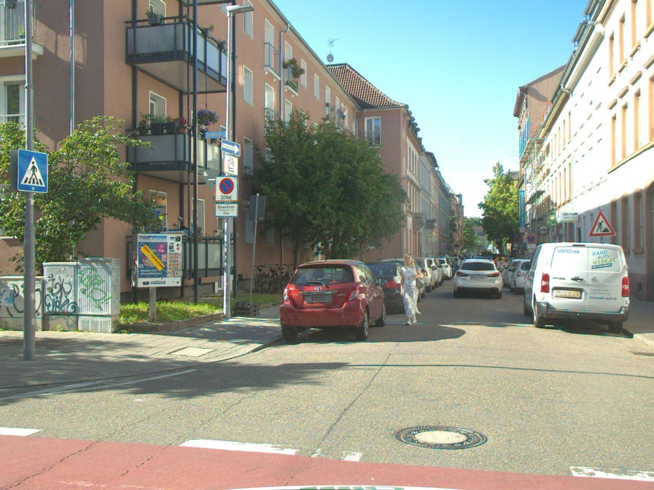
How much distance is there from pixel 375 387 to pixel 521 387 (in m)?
1.70

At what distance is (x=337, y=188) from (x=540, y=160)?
133ft

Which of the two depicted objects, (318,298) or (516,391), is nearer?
(516,391)

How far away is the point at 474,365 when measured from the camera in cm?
941

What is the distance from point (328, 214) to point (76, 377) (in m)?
17.0

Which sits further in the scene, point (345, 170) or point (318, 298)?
point (345, 170)

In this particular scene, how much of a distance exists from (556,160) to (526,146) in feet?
32.3

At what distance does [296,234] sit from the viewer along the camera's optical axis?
28838mm

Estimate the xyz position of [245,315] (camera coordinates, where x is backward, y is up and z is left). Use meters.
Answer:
(-16.33, -1.67, 2.01)

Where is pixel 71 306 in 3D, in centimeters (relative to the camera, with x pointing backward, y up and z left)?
(-1298, -117, 506)

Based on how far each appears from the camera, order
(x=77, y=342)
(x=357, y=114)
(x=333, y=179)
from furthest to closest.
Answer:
(x=357, y=114), (x=333, y=179), (x=77, y=342)

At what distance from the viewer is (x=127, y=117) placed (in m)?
18.1

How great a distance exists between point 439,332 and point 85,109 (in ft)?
34.6

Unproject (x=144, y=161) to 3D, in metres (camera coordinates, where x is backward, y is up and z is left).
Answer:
(-17.89, 2.16, 4.96)

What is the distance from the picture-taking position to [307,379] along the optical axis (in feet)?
28.3

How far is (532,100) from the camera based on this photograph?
3144 inches

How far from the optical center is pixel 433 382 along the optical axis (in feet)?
26.2

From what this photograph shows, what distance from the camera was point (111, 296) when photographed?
12805mm

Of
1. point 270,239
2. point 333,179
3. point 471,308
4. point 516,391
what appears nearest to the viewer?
point 516,391

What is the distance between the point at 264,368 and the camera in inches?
373

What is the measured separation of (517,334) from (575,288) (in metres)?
1.90

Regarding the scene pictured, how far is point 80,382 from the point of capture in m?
8.67
